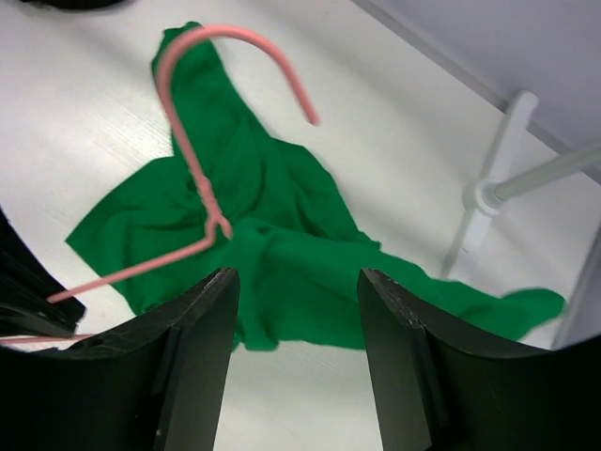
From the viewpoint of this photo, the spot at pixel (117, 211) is 17 inches away.
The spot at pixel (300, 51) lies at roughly 21 inches from the camera.
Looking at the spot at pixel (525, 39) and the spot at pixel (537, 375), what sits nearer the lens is the spot at pixel (537, 375).
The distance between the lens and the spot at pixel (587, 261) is 22 inches.
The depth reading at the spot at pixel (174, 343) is 3 inches.
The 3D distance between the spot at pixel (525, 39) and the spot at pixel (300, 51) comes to 12 inches.
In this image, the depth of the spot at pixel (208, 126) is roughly 17 inches.
